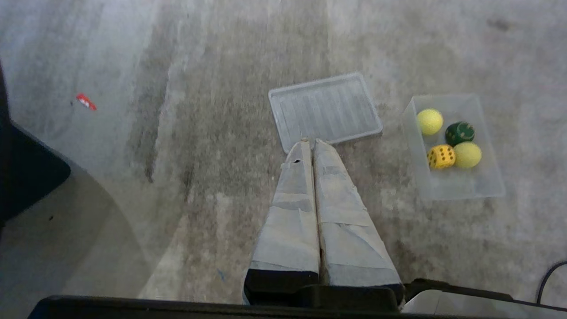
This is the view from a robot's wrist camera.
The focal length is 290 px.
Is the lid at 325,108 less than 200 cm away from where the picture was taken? Yes.
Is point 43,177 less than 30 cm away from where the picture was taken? No.
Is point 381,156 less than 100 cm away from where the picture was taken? Yes.
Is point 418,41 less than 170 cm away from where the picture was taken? Yes.
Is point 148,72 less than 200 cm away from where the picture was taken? Yes.
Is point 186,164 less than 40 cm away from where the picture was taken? No.
